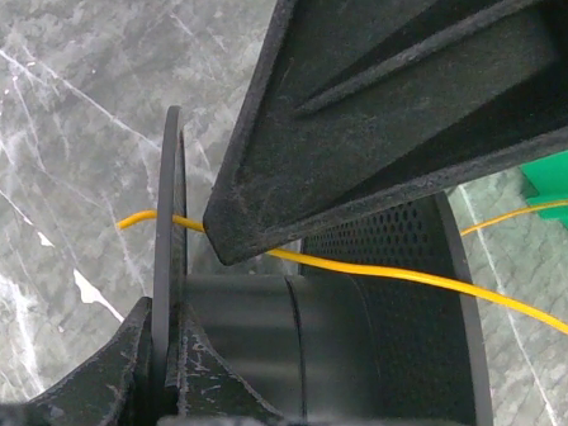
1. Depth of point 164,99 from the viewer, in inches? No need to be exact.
12
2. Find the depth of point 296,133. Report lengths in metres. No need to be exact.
0.11
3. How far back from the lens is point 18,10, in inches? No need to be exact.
12
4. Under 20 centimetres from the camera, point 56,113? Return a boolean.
False
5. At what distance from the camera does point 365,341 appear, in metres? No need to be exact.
0.20
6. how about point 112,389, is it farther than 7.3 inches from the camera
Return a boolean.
False
